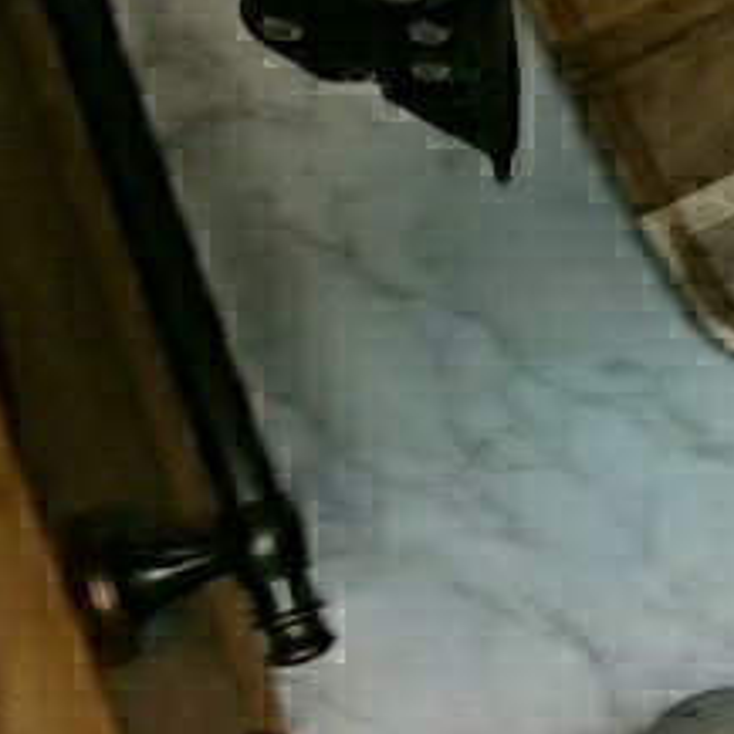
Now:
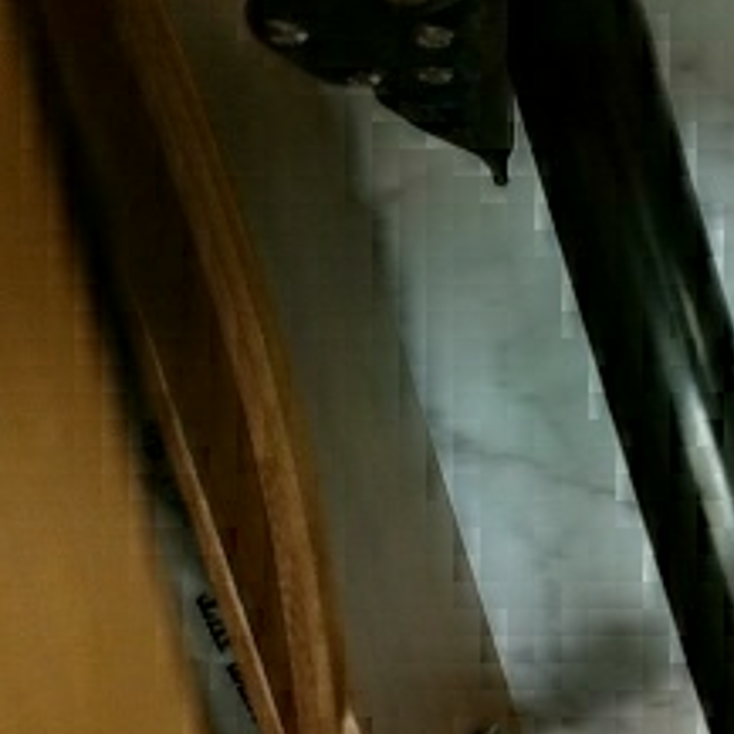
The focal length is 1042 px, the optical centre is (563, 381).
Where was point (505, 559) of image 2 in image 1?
hidden
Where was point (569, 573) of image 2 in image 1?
hidden
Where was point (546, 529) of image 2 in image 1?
hidden
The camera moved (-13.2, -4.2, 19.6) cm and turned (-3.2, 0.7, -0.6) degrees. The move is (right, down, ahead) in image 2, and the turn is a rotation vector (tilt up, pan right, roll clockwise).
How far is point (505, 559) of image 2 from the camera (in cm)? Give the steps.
Same point in image 1: hidden, so can't triangulate
Estimated depth: about 24.0 cm
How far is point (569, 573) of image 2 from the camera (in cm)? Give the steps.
Same point in image 1: hidden, so can't triangulate
Estimated depth: about 23.9 cm
